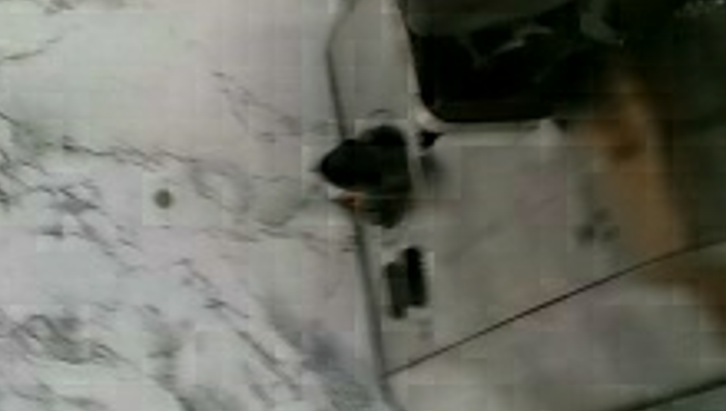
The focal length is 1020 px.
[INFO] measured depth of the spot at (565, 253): 8 inches
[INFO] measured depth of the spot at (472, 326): 9 inches
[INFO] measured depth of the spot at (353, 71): 12 inches
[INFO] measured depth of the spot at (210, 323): 12 inches
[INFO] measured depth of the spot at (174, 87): 13 inches
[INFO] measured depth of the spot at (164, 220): 12 inches
